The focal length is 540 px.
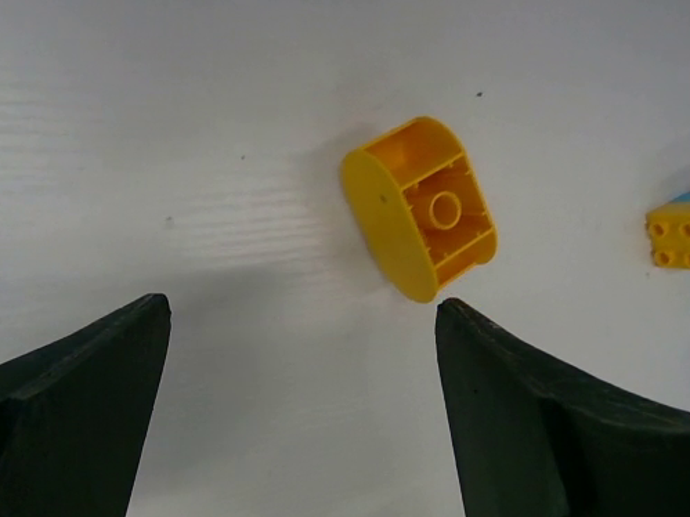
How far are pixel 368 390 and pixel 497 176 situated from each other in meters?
0.11

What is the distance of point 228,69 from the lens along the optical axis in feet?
0.61

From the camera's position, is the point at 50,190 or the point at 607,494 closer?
the point at 607,494

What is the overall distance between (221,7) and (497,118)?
0.12 m

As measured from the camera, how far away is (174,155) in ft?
0.59

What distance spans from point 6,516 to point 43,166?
0.12m

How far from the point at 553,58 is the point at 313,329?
0.17 metres

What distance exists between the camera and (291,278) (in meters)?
0.20

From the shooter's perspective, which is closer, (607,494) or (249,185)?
(607,494)

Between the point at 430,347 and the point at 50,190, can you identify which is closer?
the point at 50,190

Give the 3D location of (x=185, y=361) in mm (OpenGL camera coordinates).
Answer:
(-55, -36, -186)

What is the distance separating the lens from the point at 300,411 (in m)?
0.21

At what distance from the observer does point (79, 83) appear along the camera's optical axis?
0.538 feet

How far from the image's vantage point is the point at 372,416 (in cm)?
22.2

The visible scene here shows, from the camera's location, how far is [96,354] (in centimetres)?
10.0

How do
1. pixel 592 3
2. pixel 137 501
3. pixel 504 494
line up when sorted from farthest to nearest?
pixel 592 3 → pixel 137 501 → pixel 504 494

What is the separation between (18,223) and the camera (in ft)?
0.52

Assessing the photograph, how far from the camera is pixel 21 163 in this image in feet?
0.52

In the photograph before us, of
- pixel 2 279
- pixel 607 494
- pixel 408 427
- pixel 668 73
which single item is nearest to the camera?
pixel 607 494

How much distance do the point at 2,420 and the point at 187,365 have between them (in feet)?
0.39

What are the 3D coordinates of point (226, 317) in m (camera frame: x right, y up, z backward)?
(-0.042, -0.021, -0.191)

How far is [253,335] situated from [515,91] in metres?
0.16

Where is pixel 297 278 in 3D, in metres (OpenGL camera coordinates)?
(-0.018, -0.007, -0.202)
